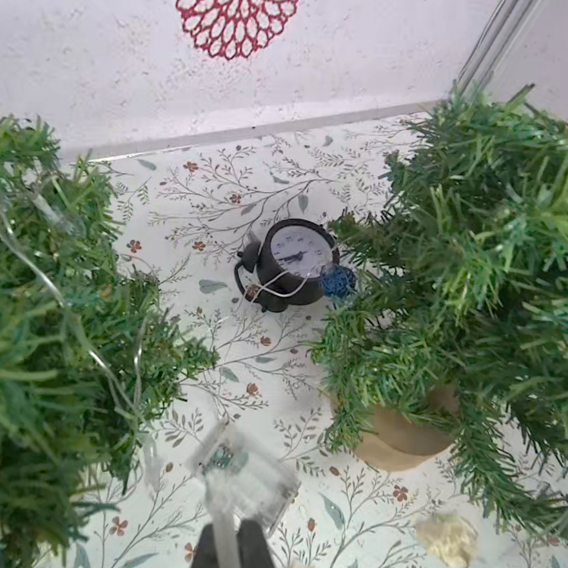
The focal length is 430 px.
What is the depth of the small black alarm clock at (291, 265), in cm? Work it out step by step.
True size ≈ 9.3 cm
Edge pixels: (281, 220), (301, 305)
Size in pixels = sqrt((301 - 281)^2 + (305 - 220)^2) = 87 px
Depth = focal length * true size / size in pixels = 430 * 9.3 / 87 = 46.0 cm
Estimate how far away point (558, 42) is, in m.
0.658
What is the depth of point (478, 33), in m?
0.660
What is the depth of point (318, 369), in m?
0.442
